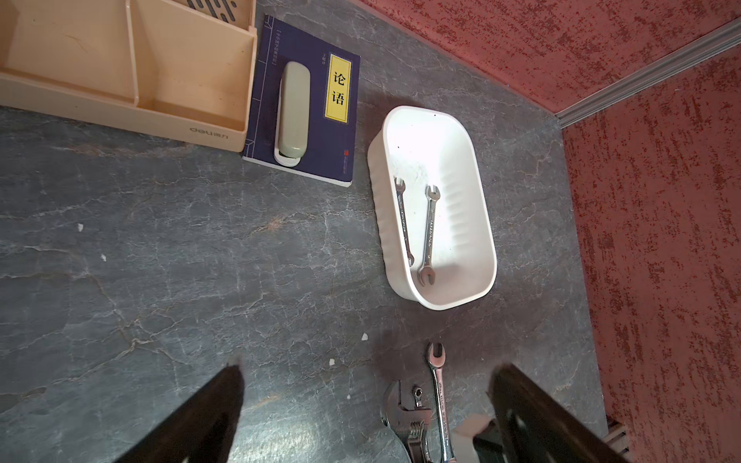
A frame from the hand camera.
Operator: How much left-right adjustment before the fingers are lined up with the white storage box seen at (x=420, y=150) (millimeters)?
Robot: right by 87
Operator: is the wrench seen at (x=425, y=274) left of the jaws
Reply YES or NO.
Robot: NO
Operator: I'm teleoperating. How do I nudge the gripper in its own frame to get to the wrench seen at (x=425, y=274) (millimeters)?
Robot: right by 86, down by 138, forward by 250
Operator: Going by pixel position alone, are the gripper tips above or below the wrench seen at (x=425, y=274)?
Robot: below
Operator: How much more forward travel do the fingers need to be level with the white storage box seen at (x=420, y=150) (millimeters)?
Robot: 372
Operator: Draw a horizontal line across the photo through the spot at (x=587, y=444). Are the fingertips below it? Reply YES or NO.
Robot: NO
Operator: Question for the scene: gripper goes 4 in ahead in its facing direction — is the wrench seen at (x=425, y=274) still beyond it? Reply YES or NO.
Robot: YES
